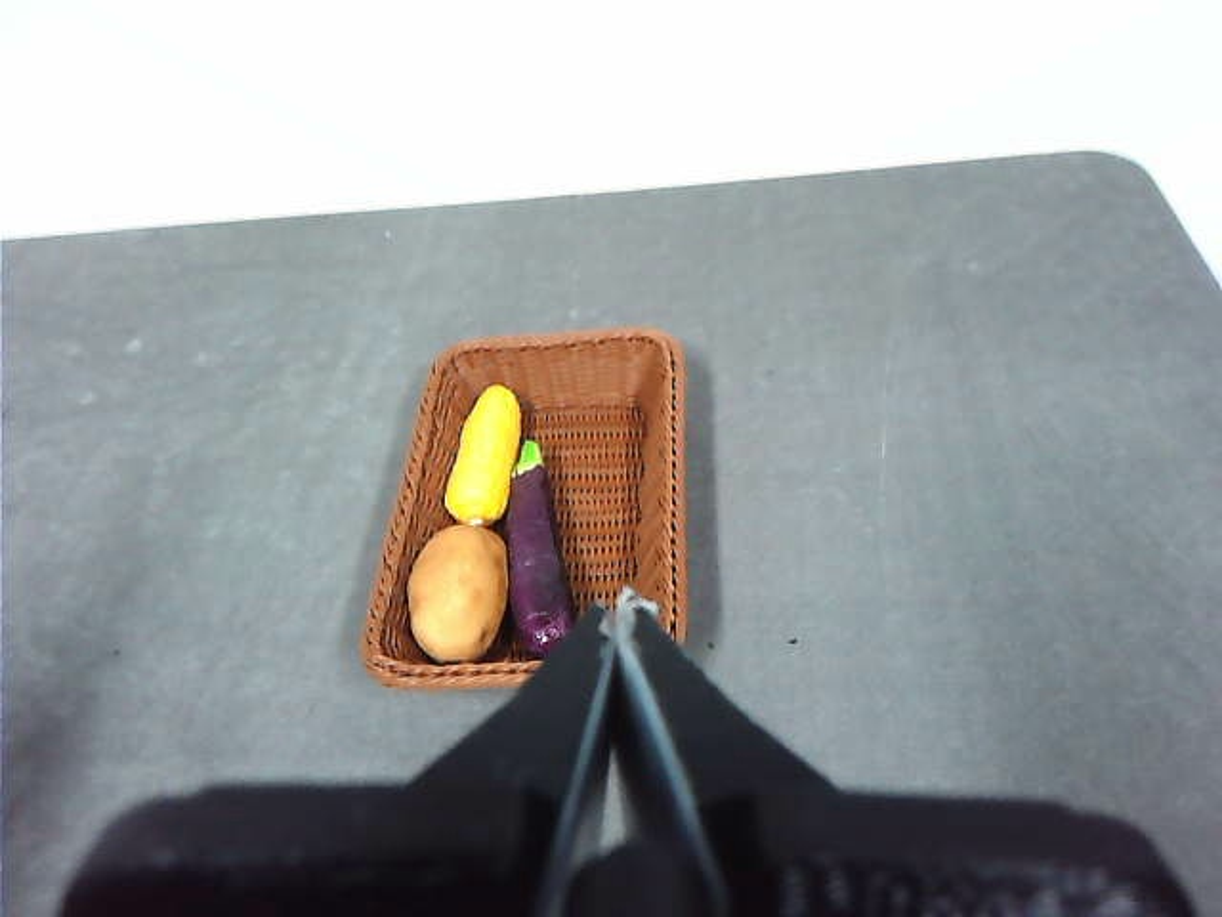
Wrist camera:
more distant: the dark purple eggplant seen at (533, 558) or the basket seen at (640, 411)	The basket.
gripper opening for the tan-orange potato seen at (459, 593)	5.9 cm.
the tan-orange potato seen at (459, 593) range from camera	50.7 cm.
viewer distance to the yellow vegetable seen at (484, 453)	60.3 cm.
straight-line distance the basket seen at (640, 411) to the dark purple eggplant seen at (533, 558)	17.4 cm.
